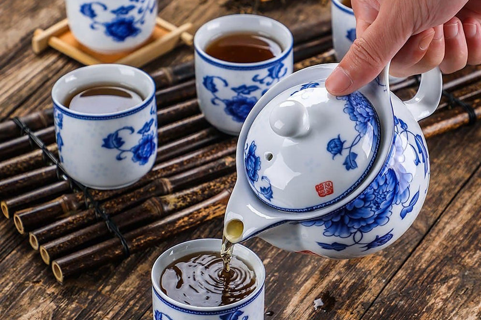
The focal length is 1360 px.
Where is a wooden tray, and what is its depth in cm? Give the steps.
Position in the image: (132, 58)
Edge pixels: (33, 45), (192, 42)
Size in the image = sqrt((192 - 33)^2 + (45 - 42)^2) = 159 px
Real size: about 10.6 cm
Distance from the camera = focal length * real size / size in the image = 1360 * 10.6 / 159 = 90.7 cm
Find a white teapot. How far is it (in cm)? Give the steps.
Position in the image: (332, 166)
Edge pixels: (225, 218), (438, 104)
Size in the image = sqrt((438 - 225)^2 + (218 - 104)^2) = 242 px
Real size: about 11.6 cm
Distance from the camera = focal length * real size / size in the image = 1360 * 11.6 / 242 = 65.2 cm
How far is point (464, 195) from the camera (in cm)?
81.6
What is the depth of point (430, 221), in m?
0.797
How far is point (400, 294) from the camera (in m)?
0.750
